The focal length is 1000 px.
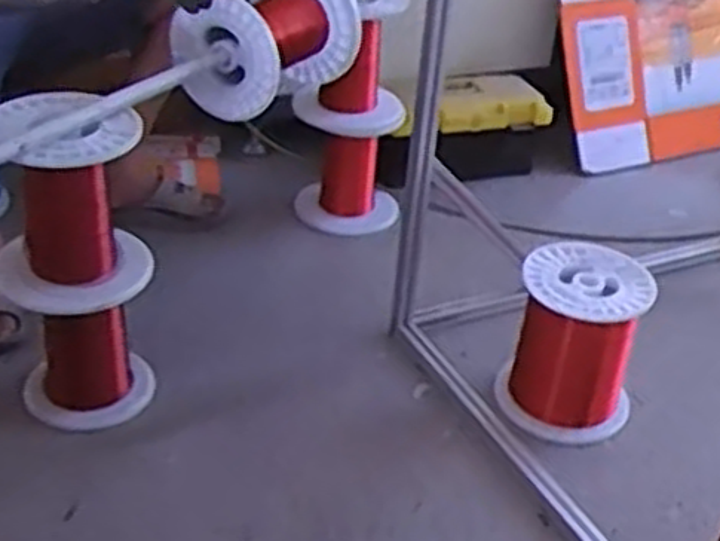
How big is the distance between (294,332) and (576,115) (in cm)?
93.9

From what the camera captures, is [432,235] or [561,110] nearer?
[432,235]

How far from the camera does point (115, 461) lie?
1.413 m

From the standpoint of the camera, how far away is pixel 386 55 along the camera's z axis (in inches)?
74.70

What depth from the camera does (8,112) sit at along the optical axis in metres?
1.319

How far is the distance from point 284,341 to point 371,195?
482 millimetres

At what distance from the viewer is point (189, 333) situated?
5.456 feet

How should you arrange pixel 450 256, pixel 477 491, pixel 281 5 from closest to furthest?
pixel 477 491
pixel 281 5
pixel 450 256

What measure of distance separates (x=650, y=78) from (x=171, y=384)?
4.492 feet

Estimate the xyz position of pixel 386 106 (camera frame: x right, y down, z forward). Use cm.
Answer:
(5.1, -31.0, 189.1)

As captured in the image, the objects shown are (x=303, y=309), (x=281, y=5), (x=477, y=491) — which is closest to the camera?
(x=477, y=491)

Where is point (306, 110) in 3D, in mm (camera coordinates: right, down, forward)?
(-101, -302, 1897)

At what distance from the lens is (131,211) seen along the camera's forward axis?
1875 millimetres

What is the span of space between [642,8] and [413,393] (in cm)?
119.9

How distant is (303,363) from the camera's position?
1605 millimetres

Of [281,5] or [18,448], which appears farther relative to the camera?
[281,5]

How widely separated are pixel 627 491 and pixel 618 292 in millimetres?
286

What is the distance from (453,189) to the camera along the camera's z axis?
2031 mm

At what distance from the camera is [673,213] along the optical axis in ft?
7.292

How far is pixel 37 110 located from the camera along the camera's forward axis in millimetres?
1329

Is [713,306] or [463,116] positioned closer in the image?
[713,306]

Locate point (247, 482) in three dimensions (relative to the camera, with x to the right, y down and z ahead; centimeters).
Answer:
(-15.4, 28.8, 136.7)

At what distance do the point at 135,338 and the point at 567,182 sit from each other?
1.074 m
